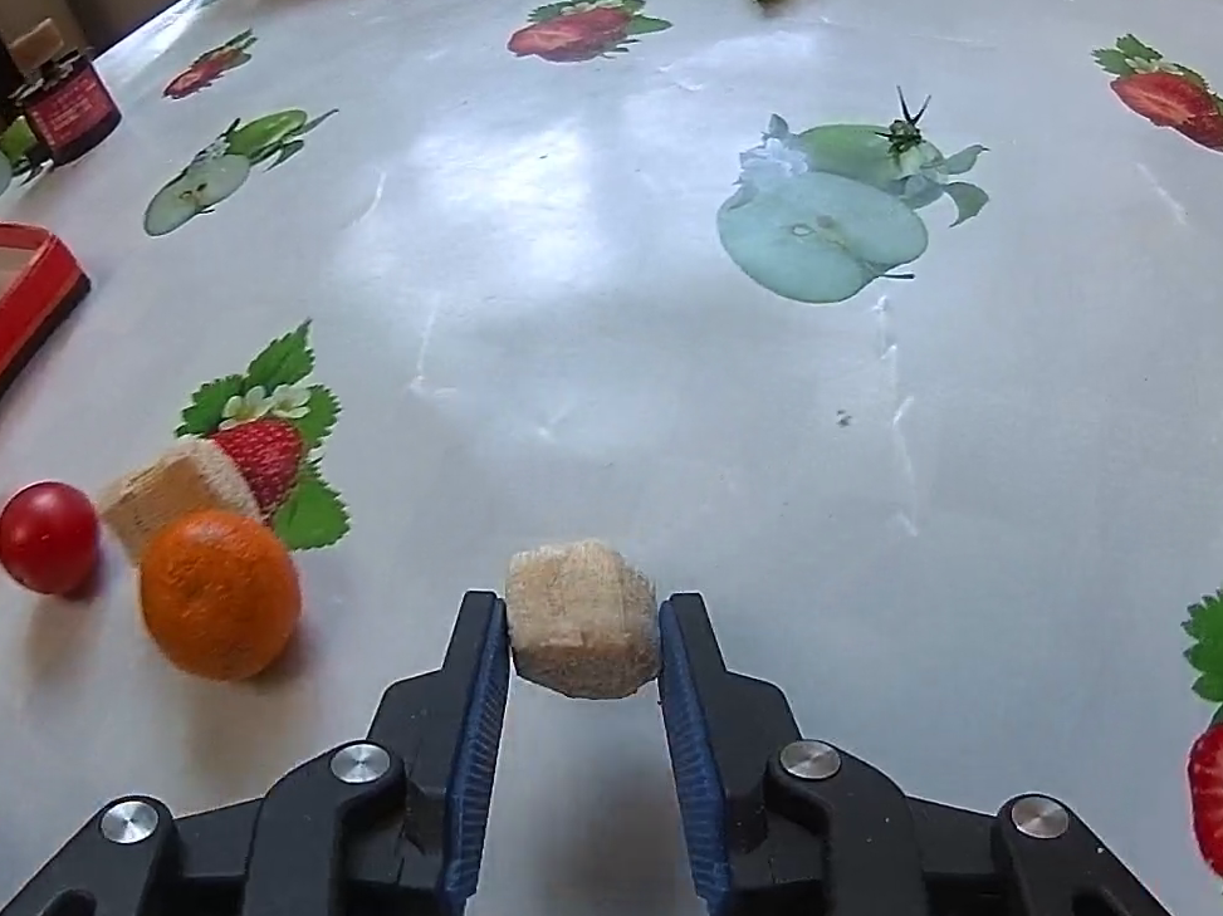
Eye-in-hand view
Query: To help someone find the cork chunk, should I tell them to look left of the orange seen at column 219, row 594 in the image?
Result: No
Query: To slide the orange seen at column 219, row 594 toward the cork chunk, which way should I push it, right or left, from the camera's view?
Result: Right
